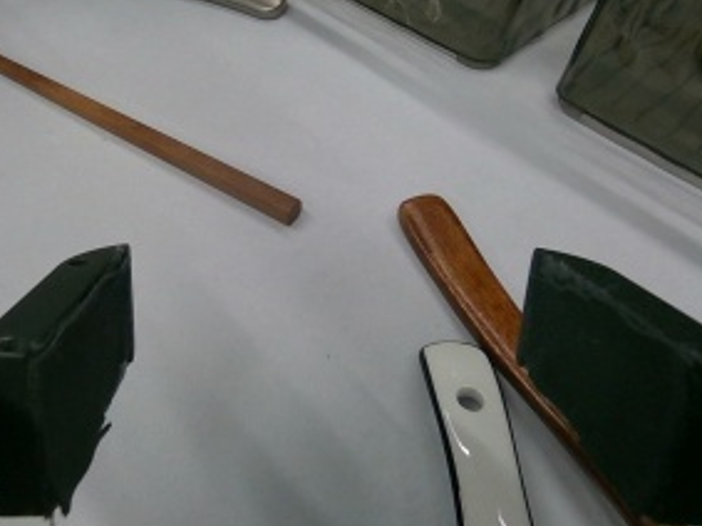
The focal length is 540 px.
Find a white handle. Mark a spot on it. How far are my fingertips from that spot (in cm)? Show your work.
Where the fingertips would meet: at (315, 267), depth ≈ 11.2 cm
White handle: at (479, 432), depth ≈ 11.6 cm
Forward = object depth - fingertip depth = 11.6 - 11.2 = 0.4 cm
Right of the fingertips ≈ 3.6 cm
Down from the fingertips ≈ 3.6 cm
Total distance = √(forward² + right² + down²) = √(0.4² + 3.6² + 3.6²) = 5.1 cm
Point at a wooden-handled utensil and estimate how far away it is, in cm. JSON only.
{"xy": [462, 266], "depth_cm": 15.0}
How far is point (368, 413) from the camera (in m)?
0.131
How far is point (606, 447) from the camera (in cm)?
7.6
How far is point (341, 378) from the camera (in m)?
0.137
